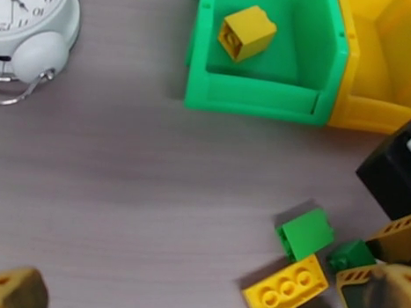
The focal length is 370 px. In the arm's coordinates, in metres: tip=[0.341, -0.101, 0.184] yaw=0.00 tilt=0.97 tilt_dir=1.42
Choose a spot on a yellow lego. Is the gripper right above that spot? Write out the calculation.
Yellow lego: pixel (246, 33)
Where the gripper would land: (148, 292)
Gap right in the image ~ 0.070 m
Gap up in the image ~ 0.209 m
Image right, in the arm's axes = (cos(yaw), sin(yaw)) = (cos(0.00), sin(0.00)) = (1.000, 0.000)
Image up, in the arm's axes = (-sin(yaw), cos(yaw)) = (0.000, 1.000)
Move = gap right * image right + gap up * image up = 0.070 * (1.000, 0.000) + 0.209 * (0.000, 1.000) = (0.070, 0.209) m
Goal = tip + move = (0.341, -0.101) + (0.070, 0.209) = (0.411, 0.108) m
Length of the move = sqrt(0.070**2 + 0.209**2) = 0.220 m
Lined up (within 0.02 m)? 0.220 >= 0.02, so no
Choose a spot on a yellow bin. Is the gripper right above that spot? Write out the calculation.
Yellow bin: pixel (384, 54)
Where the gripper would land: (148, 292)
Gap right in the image ~ 0.256 m
Gap up in the image ~ 0.241 m
Image right, in the arm's axes = (cos(yaw), sin(yaw)) = (cos(0.00), sin(0.00)) = (1.000, 0.000)
Image up, in the arm's axes = (-sin(yaw), cos(yaw)) = (0.000, 1.000)
Move = gap right * image right + gap up * image up = 0.256 * (1.000, 0.000) + 0.241 * (0.000, 1.000) = (0.256, 0.241) m
Goal = tip + move = (0.341, -0.101) + (0.256, 0.241) = (0.597, 0.140) m
Length of the move = sqrt(0.256**2 + 0.241**2) = 0.352 m
Lined up (within 0.02 m)? 0.352 >= 0.02, so no
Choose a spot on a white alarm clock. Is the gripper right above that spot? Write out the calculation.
White alarm clock: pixel (15, 10)
Where the gripper would land: (148, 292)
Gap right in the image ~ -0.128 m
Gap up in the image ~ 0.200 m
Image right, in the arm's axes = (cos(yaw), sin(yaw)) = (cos(0.00), sin(0.00)) = (1.000, 0.000)
Image up, in the arm's axes = (-sin(yaw), cos(yaw)) = (0.000, 1.000)
Move = gap right * image right + gap up * image up = -0.128 * (1.000, 0.000) + 0.200 * (0.000, 1.000) = (-0.128, 0.200) m
Goal = tip + move = (0.341, -0.101) + (-0.128, 0.200) = (0.213, 0.099) m
Length of the move = sqrt((-0.128)**2 + 0.200**2) = 0.237 m
Lined up (within 0.02 m)? 0.237 >= 0.02, so no
